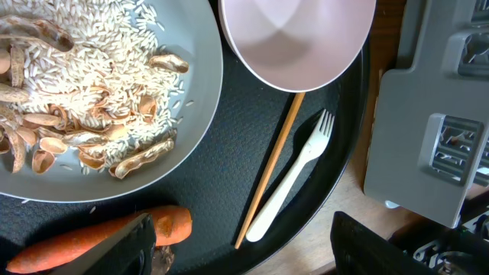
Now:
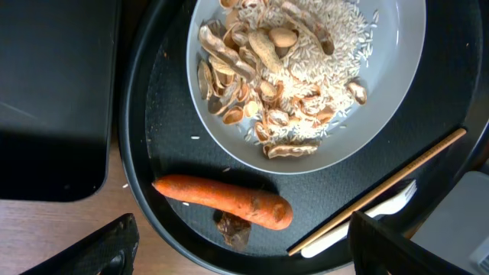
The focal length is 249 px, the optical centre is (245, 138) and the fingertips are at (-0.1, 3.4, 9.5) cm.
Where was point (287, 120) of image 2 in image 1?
[102, 135]
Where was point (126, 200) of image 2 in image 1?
out of view
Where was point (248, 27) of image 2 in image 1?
out of view
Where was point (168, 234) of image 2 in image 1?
out of view
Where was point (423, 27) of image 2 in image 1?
out of view
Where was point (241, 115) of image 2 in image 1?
[51, 155]
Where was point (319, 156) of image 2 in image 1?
[180, 147]
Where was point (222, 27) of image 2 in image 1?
out of view
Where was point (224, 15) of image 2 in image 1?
out of view
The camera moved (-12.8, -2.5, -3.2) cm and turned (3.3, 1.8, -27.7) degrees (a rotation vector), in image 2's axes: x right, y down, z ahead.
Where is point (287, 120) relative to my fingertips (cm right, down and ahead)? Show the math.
Same point in image 1: (102, 135)
Lens distortion: small
Without the rotation = (102, 135) rotated by (-3.3, -1.8, 27.7) degrees = (107, 80)
Shift in x = 107 - 287 = -180 px
Pixels from centre = 107 - 245 = -138 px
Depth = (focal length * move right - pixels from centre * move ahead) / shift = (249 * (-12.8) - (-138) * (-3.2)) / (-180) = (-3187.2 - 441.6) / (-180) = -3628.8 / (-180) = 20.2 cm
Right of the camera = (x - centre x) * depth / focal length = (287 - 245) * 20.2 / 249 = 3.4 cm
Down from the camera = (y - centre y) * depth / focal length = (120 - 138) * 20.2 / 249 = -1.5 cm
Offset = (right, down, depth) - fingertips = (3.4, -1.5, 20.2) - (-0.1, 3.4, 9.5) = (3.5, -4.9, 10.7) cm
Would the fingertips close on that exact spot? no
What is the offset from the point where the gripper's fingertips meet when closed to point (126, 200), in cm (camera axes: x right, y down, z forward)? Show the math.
Same point in image 1: out of view, so can't triangulate
Depth: about 21.4 cm
Right of the camera = (x - centre x) * depth / focal length = (126 - 245) * 21.4 / 249 = -10.2 cm
Down from the camera = (y - centre y) * depth / focal length = (200 - 138) * 21.4 / 249 = 5.3 cm
Offset = (right, down, depth) - fingertips = (-10.2, 5.3, 21.4) - (-0.1, 3.4, 9.5) = (-10.1, 1.9, 11.9) cm
Would the fingertips close on that exact spot? no
